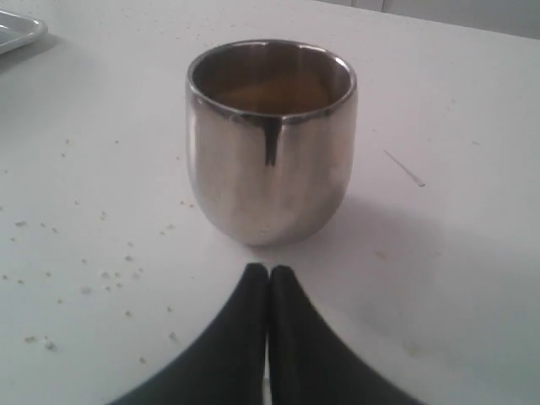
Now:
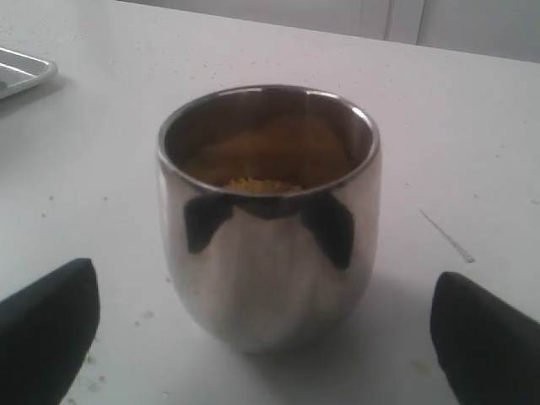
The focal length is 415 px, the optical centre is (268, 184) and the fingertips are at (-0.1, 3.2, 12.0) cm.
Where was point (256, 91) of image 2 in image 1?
[261, 44]
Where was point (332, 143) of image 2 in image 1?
[318, 91]
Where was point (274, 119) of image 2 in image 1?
[273, 68]
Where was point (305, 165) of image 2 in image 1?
[297, 108]
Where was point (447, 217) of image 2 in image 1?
[406, 154]
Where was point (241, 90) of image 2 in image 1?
[249, 43]
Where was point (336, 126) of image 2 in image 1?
[321, 76]
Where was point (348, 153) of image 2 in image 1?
[330, 97]
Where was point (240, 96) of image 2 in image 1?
[249, 48]
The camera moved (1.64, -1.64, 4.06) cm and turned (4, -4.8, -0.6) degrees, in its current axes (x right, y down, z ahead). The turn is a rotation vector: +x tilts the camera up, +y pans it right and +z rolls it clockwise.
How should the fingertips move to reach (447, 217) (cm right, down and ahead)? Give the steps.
Match in image 1: (406, 154)
Lens distortion: small
With the camera's turn undone = (406, 154) rotated by (-4, 4.8, 0.6) degrees = (446, 184)
Parallax in y = 184 − 217 = -33 px
Pixels from centre = 184 − 184 = 0 px
Depth = (focal length × move down − pixels from centre × move ahead) ÷ parallax = (415 × (-1.64) − 0 × 4.06) ÷ (-33) = (-680.6 − 0) ÷ (-33) = -680.6 ÷ (-33) = 20.6 cm
Right of the camera = (x − centre x) × depth ÷ focal length = (447 − 268) × 20.6 ÷ 415 = 8.9 cm
Down from the camera = (y − centre y) × depth ÷ focal length = (217 − 184) × 20.6 ÷ 415 = 1.6 cm
From the fingertips = (right, down, depth) − fingertips = (8.9, 1.6, 20.6) − (-0.1, 3.2, 12.0) = (9.0, -1.6, 8.6) cm
Between the fingers? no
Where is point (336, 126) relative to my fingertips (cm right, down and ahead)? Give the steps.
Match in image 1: (321, 76)
Lens distortion: small
With the camera's turn undone = (321, 76) rotated by (-4, 4.8, 0.6) degrees = (357, 106)
Parallax in x = 357 − 336 = 21 px
Pixels from centre = 357 − 268 = 89 px
Depth = (focal length × move right − pixels from centre × move ahead) ÷ parallax = (415 × 1.64 − 89 × 4.06) ÷ 21 = (680.6 − 361.34) ÷ 21 = 319.26 ÷ 21 = 15.2 cm
Right of the camera = (x − centre x) × depth ÷ focal length = (336 − 268) × 15.2 ÷ 415 = 2.5 cm
Down from the camera = (y − centre y) × depth ÷ focal length = (126 − 184) × 15.2 ÷ 415 = -2.1 cm
From the fingertips = (right, down, depth) − fingertips = (2.5, -2.1, 15.2) − (-0.1, 3.2, 12.0) = (2.6, -5.3, 3.2) cm
Between the fingers? no
